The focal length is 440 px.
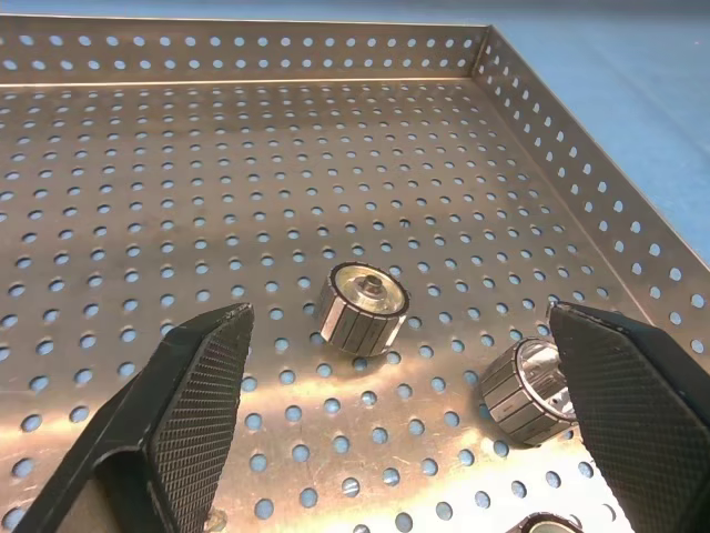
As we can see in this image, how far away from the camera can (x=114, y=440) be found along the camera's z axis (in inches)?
2.28

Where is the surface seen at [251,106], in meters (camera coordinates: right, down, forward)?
(-0.066, -0.111, 0.303)

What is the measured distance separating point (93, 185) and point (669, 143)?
1.545ft

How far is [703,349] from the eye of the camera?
21.7 centimetres

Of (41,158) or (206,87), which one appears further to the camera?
(206,87)

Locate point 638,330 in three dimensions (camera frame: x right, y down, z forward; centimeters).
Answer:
(5.2, 1.1, 7.7)

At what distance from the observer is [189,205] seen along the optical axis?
23.9 cm

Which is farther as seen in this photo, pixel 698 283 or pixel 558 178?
pixel 558 178

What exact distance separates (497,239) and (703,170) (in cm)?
26.9

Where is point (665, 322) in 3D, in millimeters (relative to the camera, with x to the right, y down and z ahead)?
(169, 30, 231)

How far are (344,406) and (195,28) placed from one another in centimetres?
25.2

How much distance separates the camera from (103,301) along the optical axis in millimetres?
196

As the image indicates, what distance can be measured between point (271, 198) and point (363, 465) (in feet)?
0.50

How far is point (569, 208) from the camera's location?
0.28 m

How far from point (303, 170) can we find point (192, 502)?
22.3 centimetres

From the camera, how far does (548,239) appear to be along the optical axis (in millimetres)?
262

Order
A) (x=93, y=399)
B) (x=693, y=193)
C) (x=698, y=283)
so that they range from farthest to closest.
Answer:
(x=693, y=193)
(x=698, y=283)
(x=93, y=399)

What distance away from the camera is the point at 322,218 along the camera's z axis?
0.808 feet

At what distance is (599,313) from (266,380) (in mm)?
131

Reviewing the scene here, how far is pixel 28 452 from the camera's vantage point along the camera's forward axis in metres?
0.15

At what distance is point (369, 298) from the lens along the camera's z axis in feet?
0.59

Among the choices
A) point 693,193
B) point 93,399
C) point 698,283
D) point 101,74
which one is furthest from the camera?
point 693,193

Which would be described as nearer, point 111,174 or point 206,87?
point 111,174
